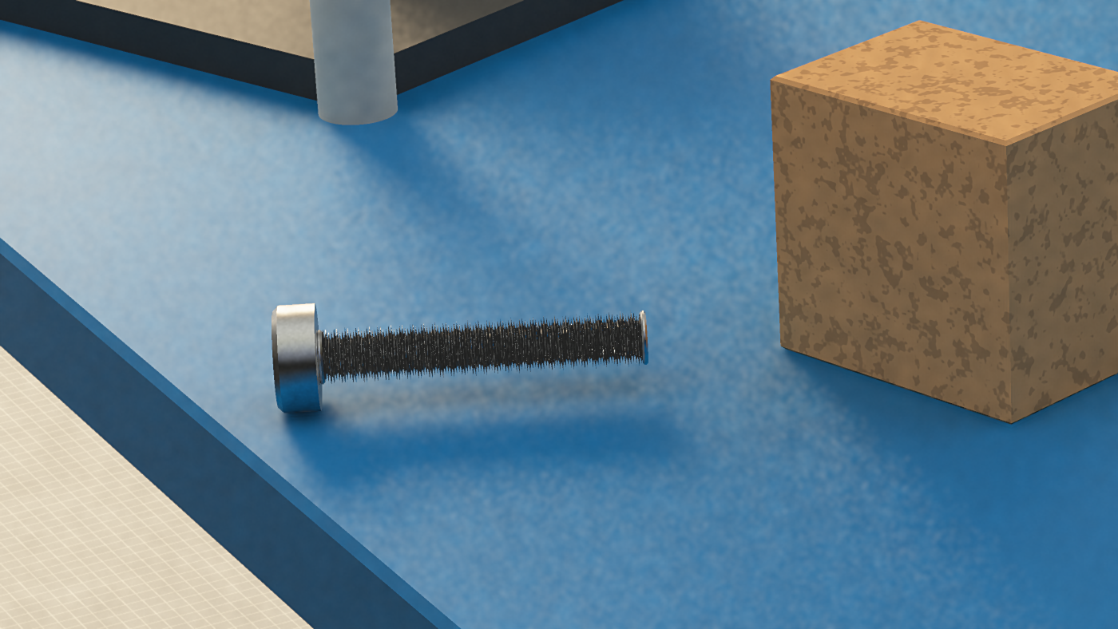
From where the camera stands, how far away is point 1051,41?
3.879ft

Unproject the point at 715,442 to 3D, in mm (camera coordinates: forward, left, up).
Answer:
(962, -32, -26)

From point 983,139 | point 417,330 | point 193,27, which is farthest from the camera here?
point 193,27

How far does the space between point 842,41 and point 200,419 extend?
265mm

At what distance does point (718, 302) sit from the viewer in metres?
1.032

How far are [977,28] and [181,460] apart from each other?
0.939ft

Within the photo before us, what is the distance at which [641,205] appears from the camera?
1.091 metres

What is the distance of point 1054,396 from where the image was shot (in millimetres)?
969

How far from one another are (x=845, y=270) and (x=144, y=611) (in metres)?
1.438

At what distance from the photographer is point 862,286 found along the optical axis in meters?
0.981

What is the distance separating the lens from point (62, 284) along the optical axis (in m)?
1.064

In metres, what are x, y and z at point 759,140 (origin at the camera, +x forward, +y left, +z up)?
(1.127, -0.048, 0.042)

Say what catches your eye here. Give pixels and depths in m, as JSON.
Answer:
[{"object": "box", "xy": [950, 218], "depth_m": 0.956}]

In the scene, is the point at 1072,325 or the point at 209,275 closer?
the point at 1072,325

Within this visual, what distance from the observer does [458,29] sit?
118.4cm

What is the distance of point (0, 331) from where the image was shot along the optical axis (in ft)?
3.620

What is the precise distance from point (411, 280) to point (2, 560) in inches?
56.21

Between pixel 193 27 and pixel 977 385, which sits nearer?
pixel 977 385
